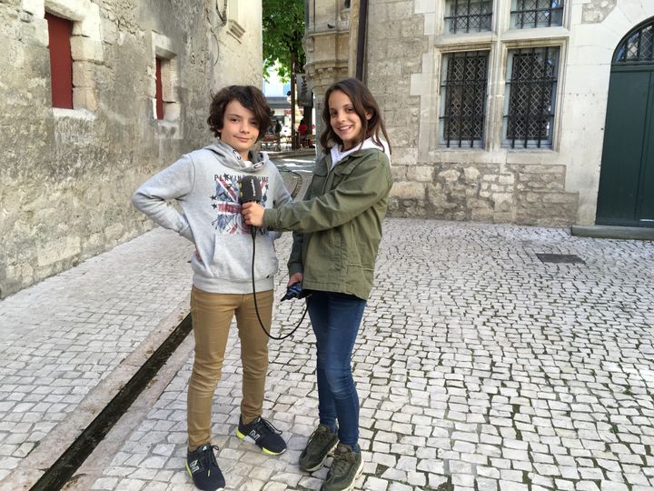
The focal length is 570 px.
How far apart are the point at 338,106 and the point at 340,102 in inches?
0.7

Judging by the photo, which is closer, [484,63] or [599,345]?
[599,345]

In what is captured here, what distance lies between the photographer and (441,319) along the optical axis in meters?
4.38

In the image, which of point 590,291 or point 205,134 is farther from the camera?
point 205,134

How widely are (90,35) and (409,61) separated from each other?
4597 millimetres

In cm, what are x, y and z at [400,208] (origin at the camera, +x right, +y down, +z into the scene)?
(119, -60, 916)

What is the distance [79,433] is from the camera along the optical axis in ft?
8.93

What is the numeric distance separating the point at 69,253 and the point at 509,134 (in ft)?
20.6

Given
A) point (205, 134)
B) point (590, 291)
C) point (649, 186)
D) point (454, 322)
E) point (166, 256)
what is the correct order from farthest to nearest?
point (205, 134)
point (649, 186)
point (166, 256)
point (590, 291)
point (454, 322)

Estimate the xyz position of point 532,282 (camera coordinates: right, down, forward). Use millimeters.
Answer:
(1970, 352, 5414)

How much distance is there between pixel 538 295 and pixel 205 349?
360cm

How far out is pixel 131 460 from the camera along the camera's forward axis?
246 centimetres

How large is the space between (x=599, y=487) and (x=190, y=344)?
2.56 metres

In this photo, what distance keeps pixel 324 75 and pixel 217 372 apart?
12778 mm

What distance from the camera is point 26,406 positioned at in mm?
2932

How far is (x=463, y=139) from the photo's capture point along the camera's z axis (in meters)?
8.78

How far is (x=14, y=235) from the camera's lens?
496 cm

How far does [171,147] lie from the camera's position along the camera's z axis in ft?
28.6

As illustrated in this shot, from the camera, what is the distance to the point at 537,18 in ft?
26.6

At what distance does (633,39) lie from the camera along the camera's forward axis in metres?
7.77

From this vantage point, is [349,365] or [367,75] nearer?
[349,365]

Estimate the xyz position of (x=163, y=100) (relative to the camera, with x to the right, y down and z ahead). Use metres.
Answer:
(-2.57, -2.27, 8.86)

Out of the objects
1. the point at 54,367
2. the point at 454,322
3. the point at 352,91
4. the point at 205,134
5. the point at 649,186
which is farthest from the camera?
the point at 205,134
